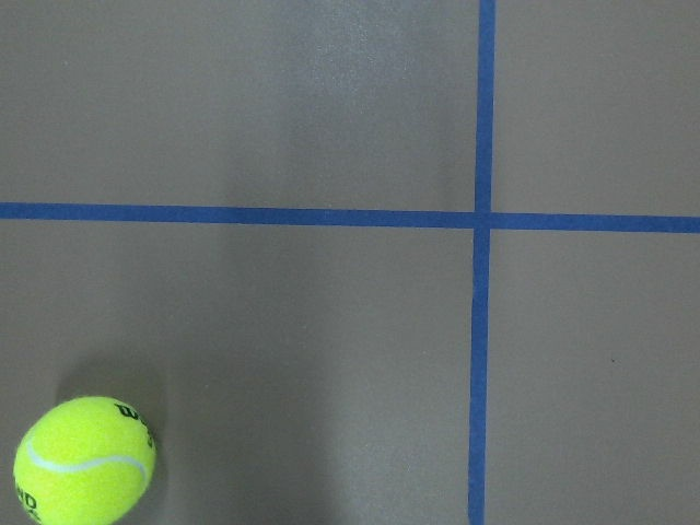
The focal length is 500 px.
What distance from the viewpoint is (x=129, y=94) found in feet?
1.031

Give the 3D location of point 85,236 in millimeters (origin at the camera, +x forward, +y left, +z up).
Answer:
(314, 164, 15)

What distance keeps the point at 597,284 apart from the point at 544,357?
0.183ft

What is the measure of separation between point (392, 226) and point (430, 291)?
0.047 metres

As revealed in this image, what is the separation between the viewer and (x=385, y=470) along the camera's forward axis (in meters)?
0.314

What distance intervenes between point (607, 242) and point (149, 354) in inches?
11.55

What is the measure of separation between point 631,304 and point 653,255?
34 millimetres

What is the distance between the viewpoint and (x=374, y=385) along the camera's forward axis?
314mm

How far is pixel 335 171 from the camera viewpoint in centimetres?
31.4

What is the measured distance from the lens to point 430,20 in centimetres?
31.4

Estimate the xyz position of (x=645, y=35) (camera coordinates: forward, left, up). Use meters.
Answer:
(0.314, -0.185, 0.141)

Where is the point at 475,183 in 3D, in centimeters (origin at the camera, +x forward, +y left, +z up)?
(31.4, -7.8, 4.8)

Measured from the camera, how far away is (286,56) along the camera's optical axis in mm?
314

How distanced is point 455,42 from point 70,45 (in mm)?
241

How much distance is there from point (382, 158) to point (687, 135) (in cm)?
19.1

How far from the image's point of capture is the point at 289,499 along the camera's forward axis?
1.029 ft

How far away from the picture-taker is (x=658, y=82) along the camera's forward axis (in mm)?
313

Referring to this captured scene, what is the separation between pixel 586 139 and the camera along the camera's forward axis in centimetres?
31.3
